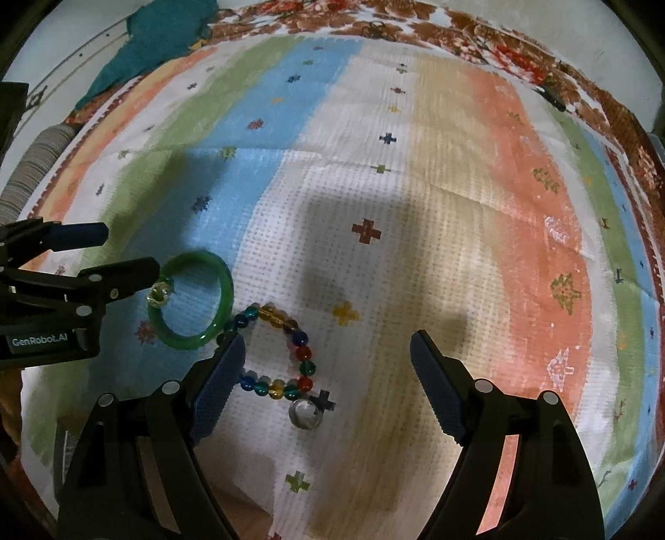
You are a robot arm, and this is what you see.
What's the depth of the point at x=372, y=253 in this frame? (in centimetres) Maybe 16.9 cm.
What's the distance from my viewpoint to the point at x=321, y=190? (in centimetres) 18.9 cm, roughly.
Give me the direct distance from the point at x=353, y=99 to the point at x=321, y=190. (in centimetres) That's roughly 15.1 cm.
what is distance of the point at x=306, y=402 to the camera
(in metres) Close to 0.136 m.
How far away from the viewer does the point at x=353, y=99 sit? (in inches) It's roughly 9.7 in from the lens.
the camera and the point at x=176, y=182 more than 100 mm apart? yes
